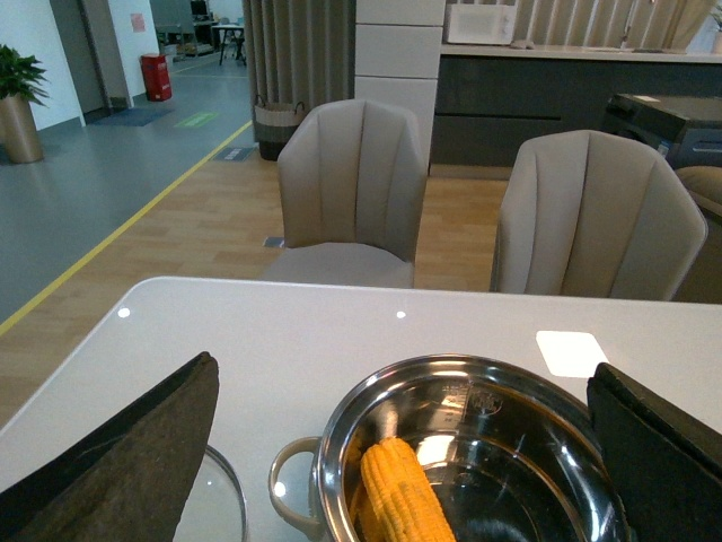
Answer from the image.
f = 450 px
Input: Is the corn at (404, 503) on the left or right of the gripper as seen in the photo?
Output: right
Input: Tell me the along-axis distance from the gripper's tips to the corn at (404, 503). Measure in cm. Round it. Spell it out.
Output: thirteen centimetres
